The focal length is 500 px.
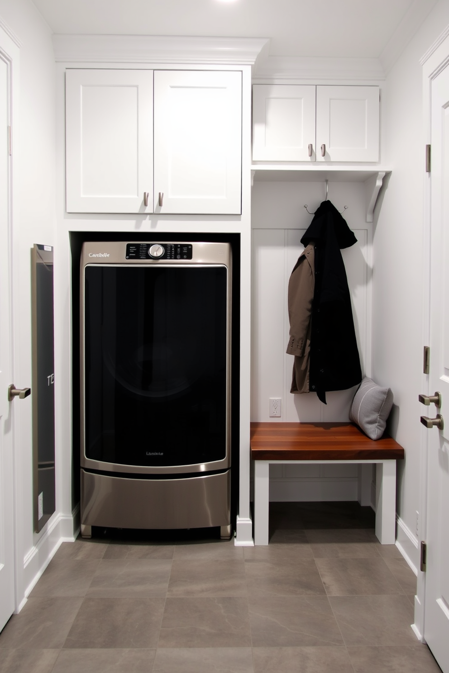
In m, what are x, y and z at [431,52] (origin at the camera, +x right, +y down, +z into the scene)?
(0.72, -0.99, 1.73)

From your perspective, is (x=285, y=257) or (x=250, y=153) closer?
(x=250, y=153)

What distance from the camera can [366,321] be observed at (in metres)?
2.97

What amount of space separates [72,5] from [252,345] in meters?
1.87

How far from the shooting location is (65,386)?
2510mm

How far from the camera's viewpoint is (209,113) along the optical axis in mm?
2459

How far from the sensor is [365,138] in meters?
2.70

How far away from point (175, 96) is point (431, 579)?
7.73ft

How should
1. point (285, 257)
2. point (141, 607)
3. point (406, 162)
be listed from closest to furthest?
point (141, 607) < point (406, 162) < point (285, 257)

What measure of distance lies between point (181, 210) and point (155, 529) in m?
1.66

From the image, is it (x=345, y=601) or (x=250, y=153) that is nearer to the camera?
(x=345, y=601)

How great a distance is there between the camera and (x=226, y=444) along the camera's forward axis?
8.31ft

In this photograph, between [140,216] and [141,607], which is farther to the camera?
[140,216]

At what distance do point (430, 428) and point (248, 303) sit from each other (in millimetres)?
1086

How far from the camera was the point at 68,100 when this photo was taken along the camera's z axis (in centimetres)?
242

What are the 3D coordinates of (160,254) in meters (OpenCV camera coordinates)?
(-0.31, -0.40, 2.44)

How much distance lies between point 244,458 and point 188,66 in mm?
1970

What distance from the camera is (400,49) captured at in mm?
2414

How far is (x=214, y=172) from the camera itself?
2469mm

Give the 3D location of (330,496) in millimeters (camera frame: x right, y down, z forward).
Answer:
(646, 980, 3051)

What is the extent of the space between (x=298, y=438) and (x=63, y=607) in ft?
4.47

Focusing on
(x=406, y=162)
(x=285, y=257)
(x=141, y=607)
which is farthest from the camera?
(x=285, y=257)

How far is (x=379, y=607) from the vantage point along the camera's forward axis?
79.7 inches
